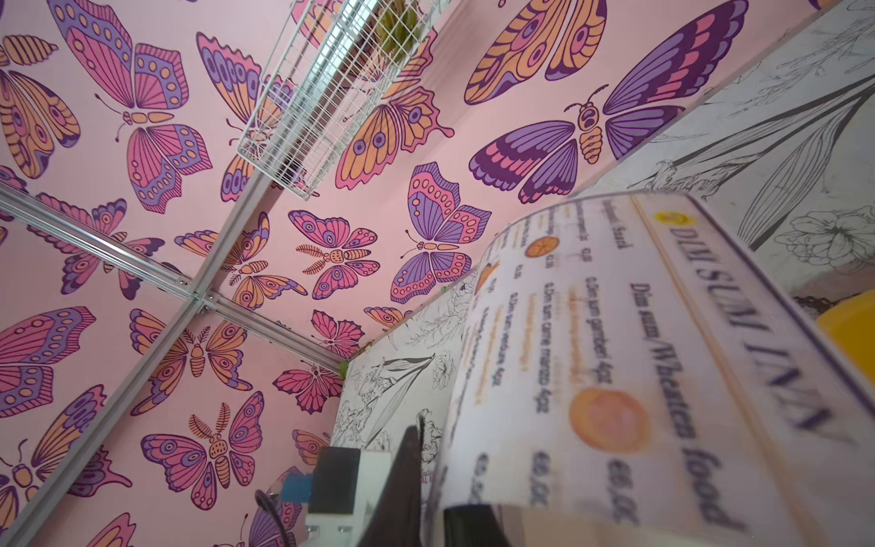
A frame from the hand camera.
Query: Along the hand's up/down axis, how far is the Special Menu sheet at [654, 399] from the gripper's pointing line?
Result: up: 0.036 m
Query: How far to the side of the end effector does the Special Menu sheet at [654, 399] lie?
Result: right: 0.047 m
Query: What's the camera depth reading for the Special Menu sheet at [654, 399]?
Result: approx. 0.065 m
